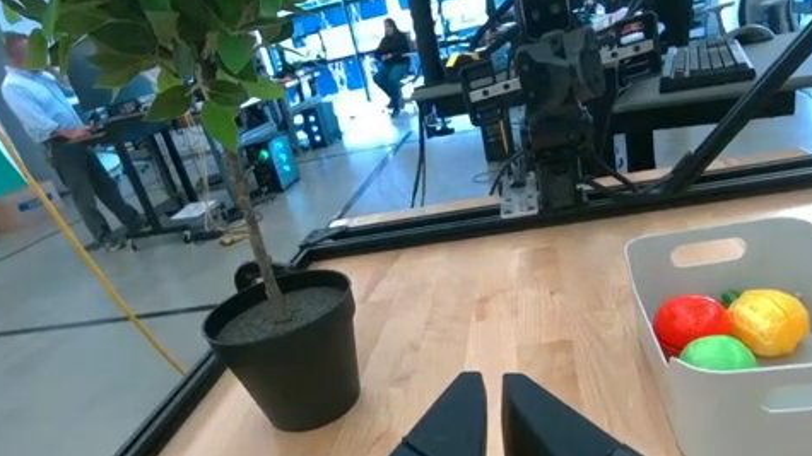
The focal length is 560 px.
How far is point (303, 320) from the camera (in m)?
0.43
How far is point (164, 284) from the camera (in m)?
3.31
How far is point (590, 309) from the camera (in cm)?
52.4
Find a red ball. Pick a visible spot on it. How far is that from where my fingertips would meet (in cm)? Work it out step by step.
Where the fingertips would meet: pixel (496, 402), depth ≈ 11.0 cm
Red ball: pixel (689, 318), depth ≈ 39.4 cm
Ahead = object depth - fingertip depth = 39.4 - 11.0 = 28.4 cm
Right of the fingertips ≈ 16.4 cm
Down from the fingertips ≈ -1.0 cm
Straight-line distance = sqrt(ahead^2 + right^2 + down^2) = sqrt(28.4^2 + 16.4^2 + (-1.0)^2) = 32.8 cm
